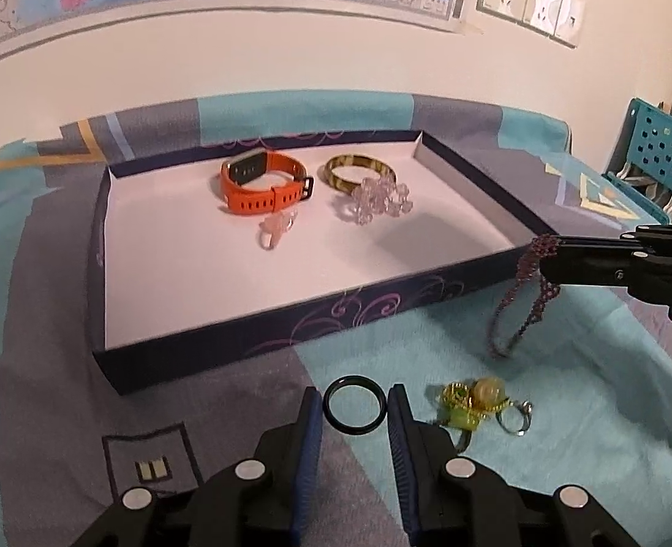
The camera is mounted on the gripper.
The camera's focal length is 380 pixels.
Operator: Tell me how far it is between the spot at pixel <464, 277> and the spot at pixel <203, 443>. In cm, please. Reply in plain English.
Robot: In the real scene, the spot at pixel <464, 277> and the spot at pixel <203, 443> are separated by 16.7 centimeters, point to point.
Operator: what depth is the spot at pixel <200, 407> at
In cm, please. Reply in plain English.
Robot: Looking through the camera, the spot at pixel <200, 407> is about 15.2 centimeters away.
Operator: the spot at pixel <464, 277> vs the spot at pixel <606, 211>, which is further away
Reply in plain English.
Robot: Comparing the spot at pixel <464, 277> with the spot at pixel <606, 211>, the object at greater depth is the spot at pixel <606, 211>.
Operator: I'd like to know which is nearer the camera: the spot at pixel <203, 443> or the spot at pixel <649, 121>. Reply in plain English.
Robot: Out of the spot at pixel <203, 443> and the spot at pixel <649, 121>, closest to the camera is the spot at pixel <203, 443>.
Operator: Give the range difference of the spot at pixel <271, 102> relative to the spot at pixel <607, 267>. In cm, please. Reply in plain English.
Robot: In this image, the spot at pixel <271, 102> is behind the spot at pixel <607, 267> by roughly 22.6 centimeters.
